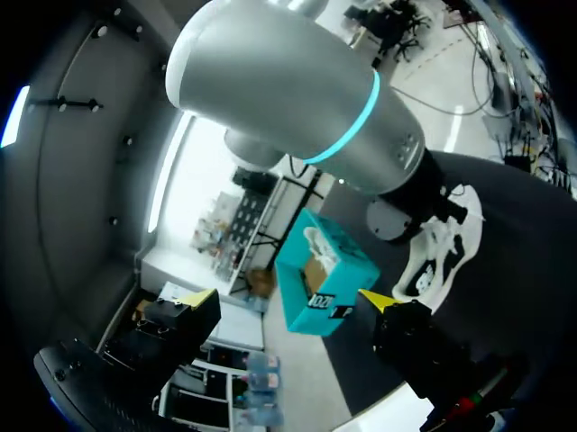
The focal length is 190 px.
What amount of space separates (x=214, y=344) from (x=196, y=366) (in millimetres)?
497

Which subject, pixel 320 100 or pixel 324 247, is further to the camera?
pixel 324 247

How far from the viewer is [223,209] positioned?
2912 mm

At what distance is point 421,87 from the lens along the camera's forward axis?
1387mm

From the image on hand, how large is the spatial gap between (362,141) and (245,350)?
10.351ft

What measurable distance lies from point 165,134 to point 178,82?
3203 millimetres

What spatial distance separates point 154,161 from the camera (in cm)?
241.5

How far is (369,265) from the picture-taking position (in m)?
0.49

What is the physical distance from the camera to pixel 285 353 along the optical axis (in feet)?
6.63

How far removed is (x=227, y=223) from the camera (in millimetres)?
3018

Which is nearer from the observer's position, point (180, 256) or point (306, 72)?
point (306, 72)

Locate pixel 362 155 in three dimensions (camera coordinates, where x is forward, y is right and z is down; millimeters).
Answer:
(112, 48, -43)

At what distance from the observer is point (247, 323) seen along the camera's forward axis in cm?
289.9

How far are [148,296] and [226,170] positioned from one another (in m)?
2.92

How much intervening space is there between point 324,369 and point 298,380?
45.5 cm

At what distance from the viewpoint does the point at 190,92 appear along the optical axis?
0.07 meters

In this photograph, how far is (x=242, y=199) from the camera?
2.83 metres

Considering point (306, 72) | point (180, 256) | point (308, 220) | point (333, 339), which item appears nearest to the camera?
point (306, 72)

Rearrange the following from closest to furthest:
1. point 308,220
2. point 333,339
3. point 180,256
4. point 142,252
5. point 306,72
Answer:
point 306,72
point 333,339
point 308,220
point 142,252
point 180,256

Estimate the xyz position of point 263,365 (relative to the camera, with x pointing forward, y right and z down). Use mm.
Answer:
(1884, -317, 1837)

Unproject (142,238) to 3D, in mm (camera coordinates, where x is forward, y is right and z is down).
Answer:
(2790, -2729, 339)

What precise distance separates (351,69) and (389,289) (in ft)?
1.62

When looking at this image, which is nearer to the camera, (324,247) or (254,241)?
(324,247)
